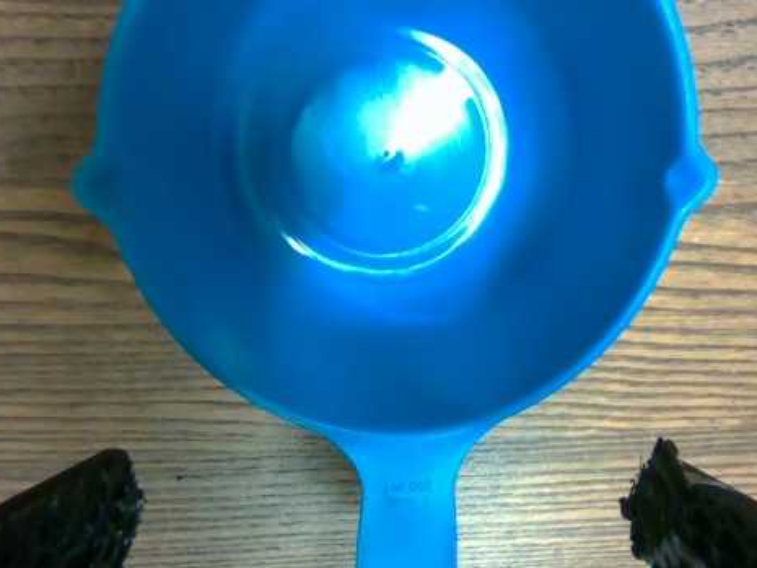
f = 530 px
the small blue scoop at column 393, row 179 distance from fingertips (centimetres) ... 6.5
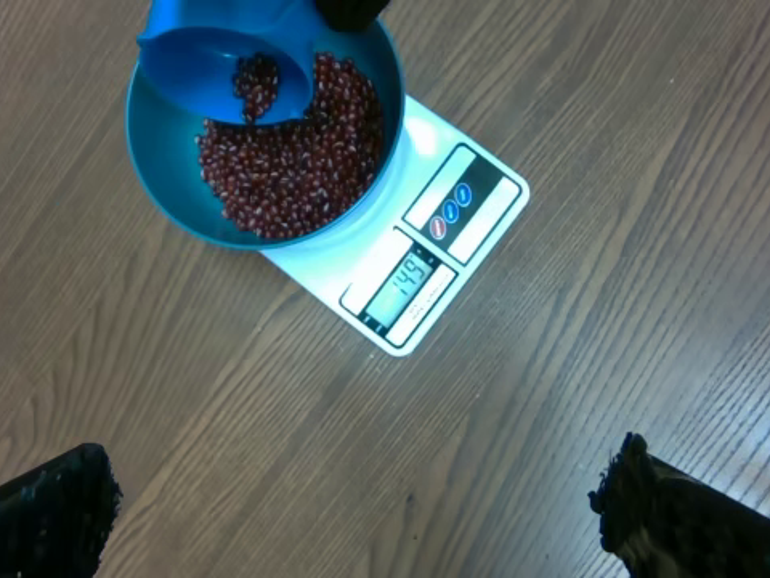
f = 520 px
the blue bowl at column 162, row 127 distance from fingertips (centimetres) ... 30.5
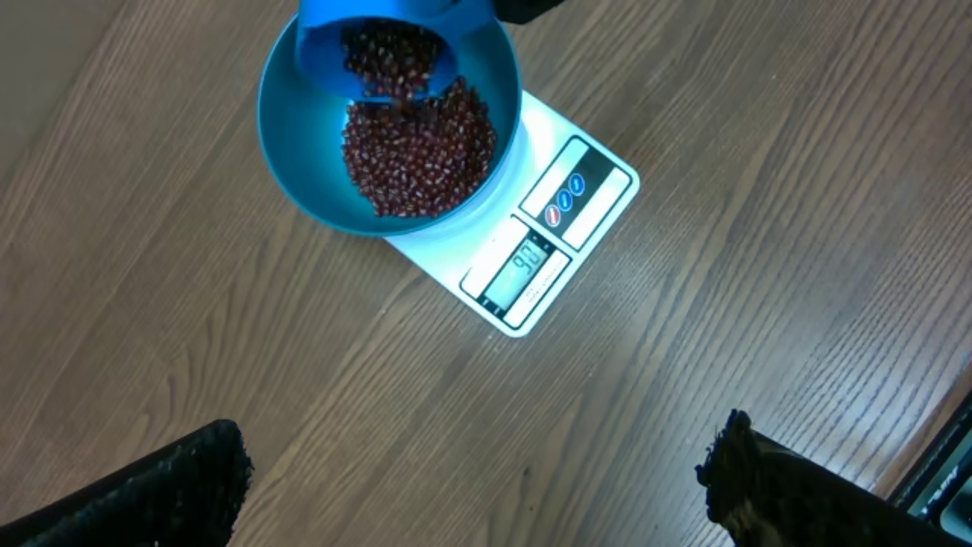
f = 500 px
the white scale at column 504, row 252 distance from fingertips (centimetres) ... 27.4
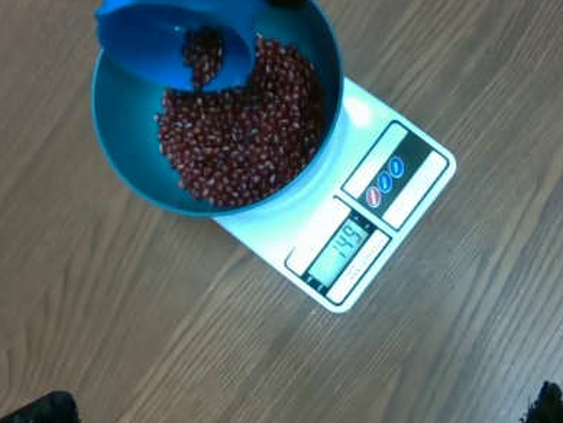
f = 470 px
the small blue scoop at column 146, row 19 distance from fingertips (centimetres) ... 25.0
